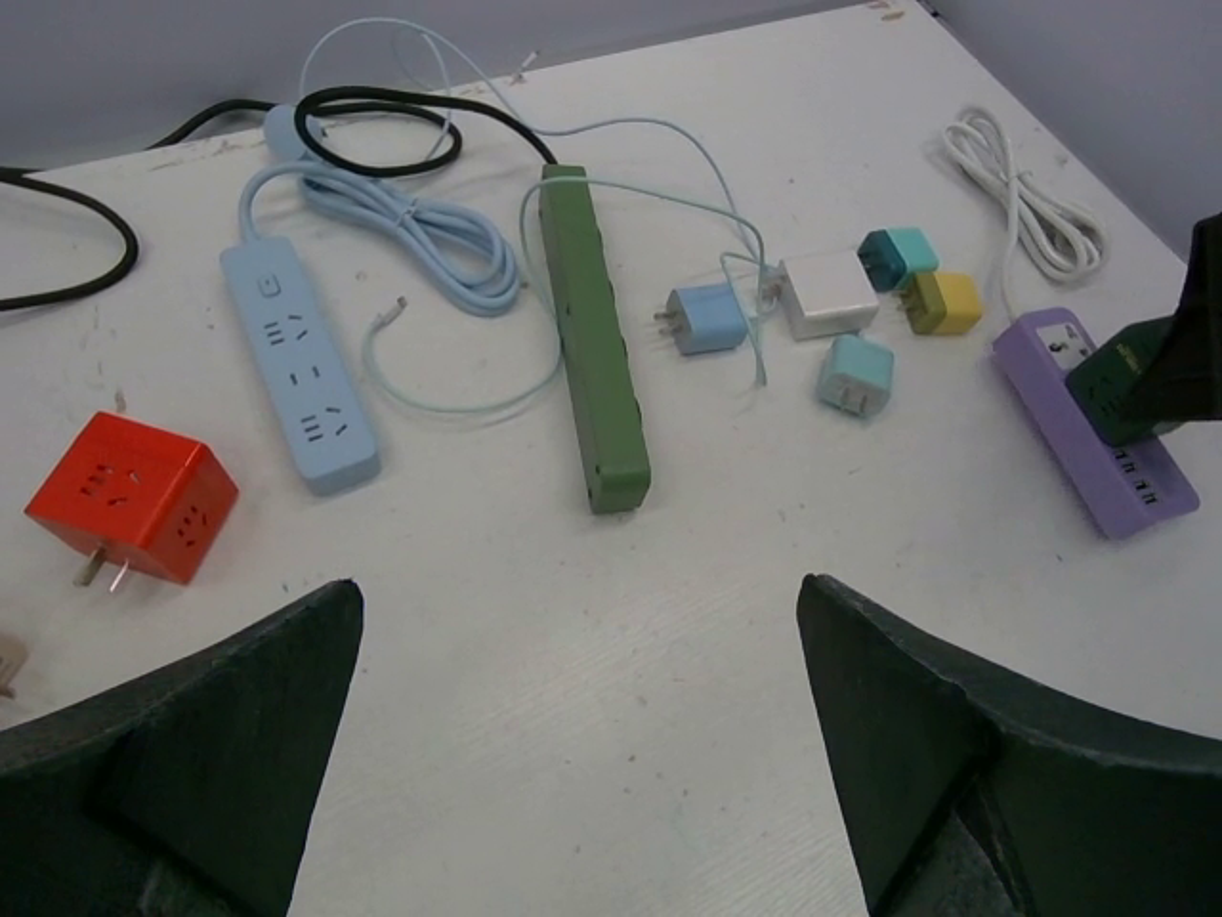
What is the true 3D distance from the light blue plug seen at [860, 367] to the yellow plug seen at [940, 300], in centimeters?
Estimated: 10.1 centimeters.

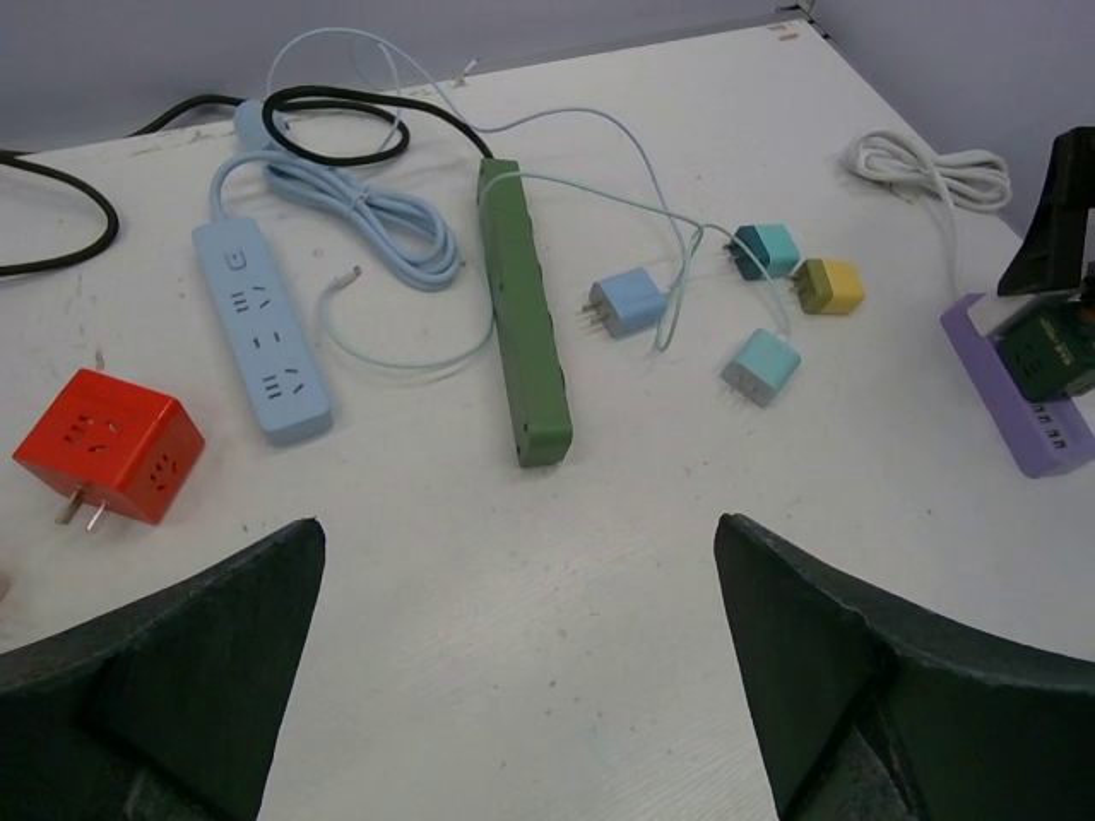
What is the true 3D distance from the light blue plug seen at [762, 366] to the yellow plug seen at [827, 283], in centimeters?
Estimated: 11.4 centimeters.

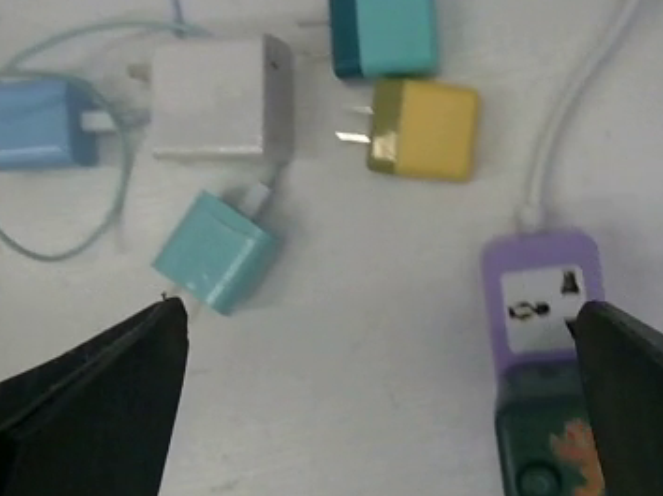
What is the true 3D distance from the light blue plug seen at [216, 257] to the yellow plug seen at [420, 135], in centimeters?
Estimated: 10.4 centimeters.

